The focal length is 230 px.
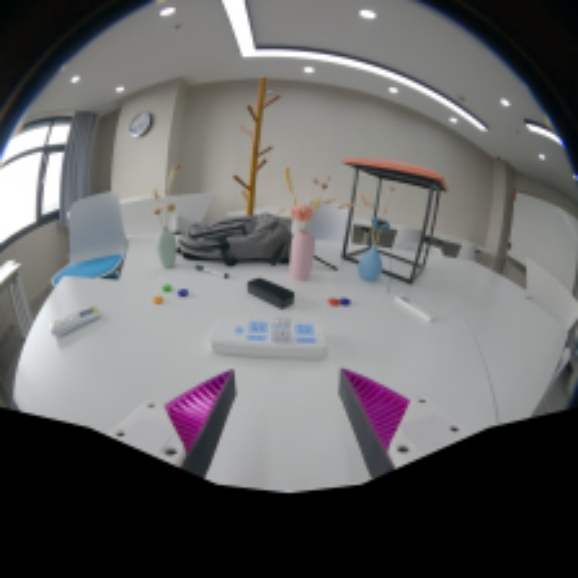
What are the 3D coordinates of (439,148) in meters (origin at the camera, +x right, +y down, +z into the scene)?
(2.321, -2.154, 2.336)

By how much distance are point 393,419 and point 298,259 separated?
650mm

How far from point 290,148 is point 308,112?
0.592 meters

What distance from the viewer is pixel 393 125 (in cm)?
225.2

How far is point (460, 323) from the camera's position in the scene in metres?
0.552

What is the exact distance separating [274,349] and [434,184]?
793 mm

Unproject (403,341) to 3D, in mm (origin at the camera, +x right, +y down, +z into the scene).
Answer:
(266, 125, 467)

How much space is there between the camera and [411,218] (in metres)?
2.857

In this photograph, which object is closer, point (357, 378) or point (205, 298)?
point (357, 378)

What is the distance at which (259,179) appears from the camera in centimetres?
262.0

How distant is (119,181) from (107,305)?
2.771 m

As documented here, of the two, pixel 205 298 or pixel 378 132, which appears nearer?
pixel 205 298

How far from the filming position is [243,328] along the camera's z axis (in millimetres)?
422

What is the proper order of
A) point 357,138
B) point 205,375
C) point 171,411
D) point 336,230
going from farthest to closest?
point 357,138 → point 336,230 → point 205,375 → point 171,411

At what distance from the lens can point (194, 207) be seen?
1.593 m

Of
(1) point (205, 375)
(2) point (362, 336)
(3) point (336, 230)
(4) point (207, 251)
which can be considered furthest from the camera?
(3) point (336, 230)

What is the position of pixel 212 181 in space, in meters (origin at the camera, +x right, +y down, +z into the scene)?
(-0.991, -1.378, 2.583)

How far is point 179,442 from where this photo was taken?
0.218 feet

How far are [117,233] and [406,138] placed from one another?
3.484 m

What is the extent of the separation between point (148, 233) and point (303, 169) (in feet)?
6.529

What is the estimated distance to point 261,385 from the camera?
1.099 feet

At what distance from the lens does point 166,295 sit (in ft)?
1.860

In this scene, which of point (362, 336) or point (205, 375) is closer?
point (205, 375)
